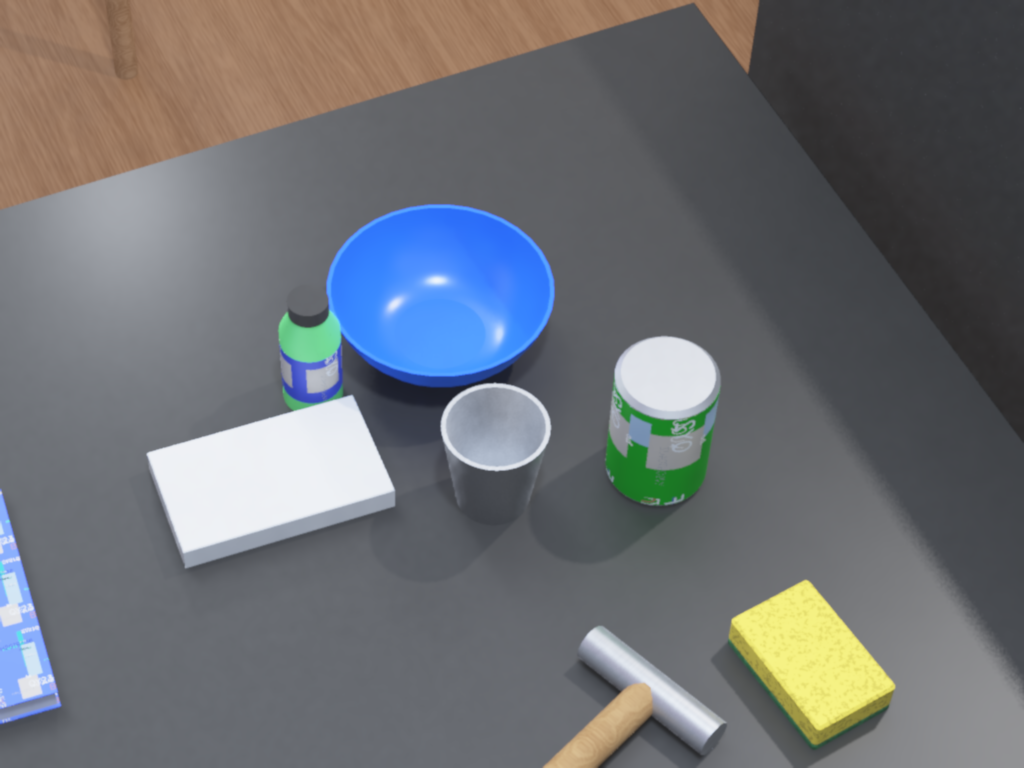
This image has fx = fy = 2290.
The hammer at pixel (634, 705) and the box at pixel (270, 480) are thirty-one centimetres apart.
From where the picture was taken, the box at pixel (270, 480) is about one hundred sixty-four centimetres away.
From the lens, the spot at pixel (763, 681) is about one hundred fifty-six centimetres away.
From the lens, the hammer at pixel (634, 705) is about one hundred fifty-two centimetres away.
The camera depth at the can at pixel (662, 420) is one hundred fifty-seven centimetres.
